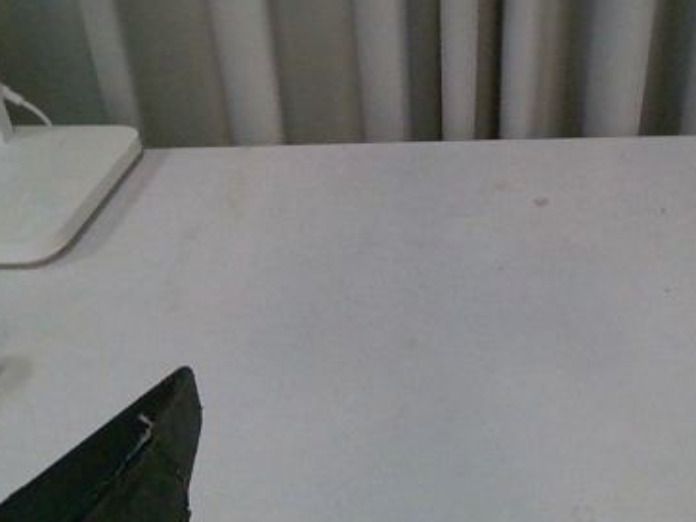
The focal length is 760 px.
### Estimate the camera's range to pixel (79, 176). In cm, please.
50.6 cm.

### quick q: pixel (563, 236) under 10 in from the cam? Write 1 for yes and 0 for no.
0

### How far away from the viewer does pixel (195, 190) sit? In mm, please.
527 mm.

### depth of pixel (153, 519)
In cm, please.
9.0 cm.

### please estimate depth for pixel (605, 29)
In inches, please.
20.8 in.

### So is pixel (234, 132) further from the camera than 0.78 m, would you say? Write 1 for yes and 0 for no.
0

